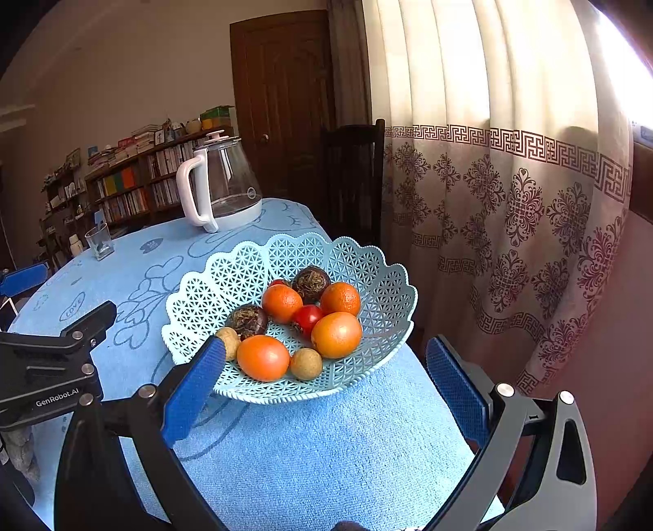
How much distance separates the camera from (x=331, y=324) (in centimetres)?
19.1

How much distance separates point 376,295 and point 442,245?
0.572 metres

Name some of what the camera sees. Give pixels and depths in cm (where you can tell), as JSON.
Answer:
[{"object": "dark chair", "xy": [350, 176], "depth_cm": 126.2}, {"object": "pale blue lattice basket", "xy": [245, 286], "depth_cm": 27.2}, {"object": "drinking glass", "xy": [98, 240]}, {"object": "white handle", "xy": [185, 188], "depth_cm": 38.9}]

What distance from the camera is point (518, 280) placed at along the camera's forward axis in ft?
1.328

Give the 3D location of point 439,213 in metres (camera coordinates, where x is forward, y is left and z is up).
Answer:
(0.815, -0.411, 0.192)

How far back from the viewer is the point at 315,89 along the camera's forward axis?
65.28 inches

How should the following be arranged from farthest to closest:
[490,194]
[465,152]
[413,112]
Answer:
[413,112] > [465,152] > [490,194]

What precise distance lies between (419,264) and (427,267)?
0.117ft

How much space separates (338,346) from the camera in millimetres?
184

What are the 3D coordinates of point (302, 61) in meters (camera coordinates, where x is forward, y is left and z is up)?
(1.525, 0.177, 1.667)

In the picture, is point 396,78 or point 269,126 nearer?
point 396,78

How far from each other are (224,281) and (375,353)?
17.6cm

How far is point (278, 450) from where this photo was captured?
124mm

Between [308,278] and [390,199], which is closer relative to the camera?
[308,278]

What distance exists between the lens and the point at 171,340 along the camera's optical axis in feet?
0.511

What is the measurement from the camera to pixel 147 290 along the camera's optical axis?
0.313 metres

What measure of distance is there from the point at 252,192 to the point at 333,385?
1.426 feet

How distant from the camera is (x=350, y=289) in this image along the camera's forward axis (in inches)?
8.91
